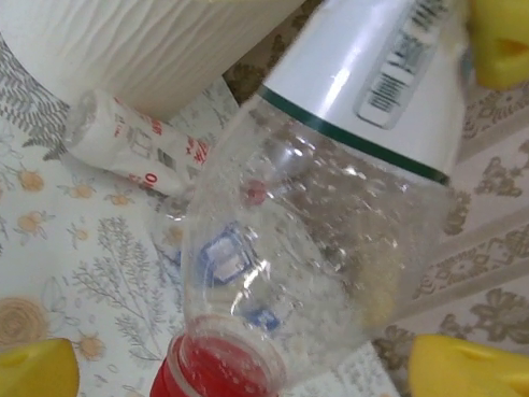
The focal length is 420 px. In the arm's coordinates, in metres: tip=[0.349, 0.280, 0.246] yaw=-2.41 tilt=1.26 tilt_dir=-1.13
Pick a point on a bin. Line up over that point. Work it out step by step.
Bin: at (96, 15)
Going straight down, the gripper lands: below the picture
Offset right in the picture ≈ -0.040 m
Offset up in the picture ≈ 0.289 m
Picture right, in the arm's axes = (cos(yaw), sin(yaw)) = (cos(-2.41), sin(-2.41)) = (-0.744, -0.668)
Picture up, in the arm's axes = (-sin(yaw), cos(yaw)) = (0.668, -0.744)
Move = offset right × picture right + offset up × picture up = -0.040 × (-0.744, -0.668) + 0.289 × (0.668, -0.744) = (0.223, -0.188) m
Goal = tip + move = (0.349, 0.280) + (0.223, -0.188) = (0.572, 0.092) m
Distance to move = √(0.223² + (-0.188)²) = 0.292 m
Lined up before moving (within 0.02 m)? 0.292 ≥ 0.02, so no
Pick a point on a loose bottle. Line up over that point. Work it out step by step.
Loose bottle: at (122, 139)
Going straight down, the gripper lands: below the picture
Offset right in the picture ≈ 0.023 m
Offset up in the picture ≈ 0.238 m
Picture right, in the arm's axes = (cos(yaw), sin(yaw)) = (cos(-2.41), sin(-2.41)) = (-0.744, -0.668)
Picture up, in the arm's axes = (-sin(yaw), cos(yaw)) = (0.668, -0.744)
Move = offset right × picture right + offset up × picture up = 0.023 × (-0.744, -0.668) + 0.238 × (0.668, -0.744) = (0.142, -0.192) m
Goal = tip + move = (0.349, 0.280) + (0.142, -0.192) = (0.491, 0.088) m
Distance to move = √(0.142² + (-0.192)²) = 0.239 m
Lined up before moving (within 0.02 m)? 0.239 ≥ 0.02, so no
